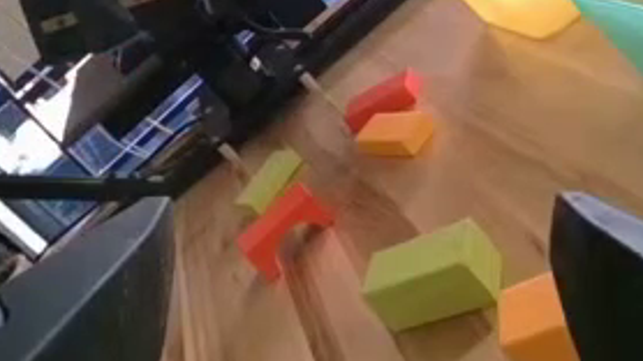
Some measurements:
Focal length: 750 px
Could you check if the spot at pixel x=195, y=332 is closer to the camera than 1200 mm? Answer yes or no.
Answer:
yes
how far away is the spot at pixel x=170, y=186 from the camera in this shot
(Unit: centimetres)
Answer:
77.1 cm
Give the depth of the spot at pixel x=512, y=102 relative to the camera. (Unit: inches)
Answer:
18.9 in
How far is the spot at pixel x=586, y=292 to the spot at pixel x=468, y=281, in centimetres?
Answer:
26.1 cm
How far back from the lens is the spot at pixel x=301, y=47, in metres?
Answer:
0.809 m
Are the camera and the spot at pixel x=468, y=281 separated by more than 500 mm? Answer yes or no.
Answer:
no
